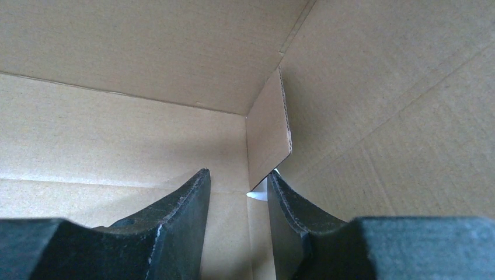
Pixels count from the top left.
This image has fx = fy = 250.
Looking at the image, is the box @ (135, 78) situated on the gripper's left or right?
Left
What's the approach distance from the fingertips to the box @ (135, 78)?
45 millimeters
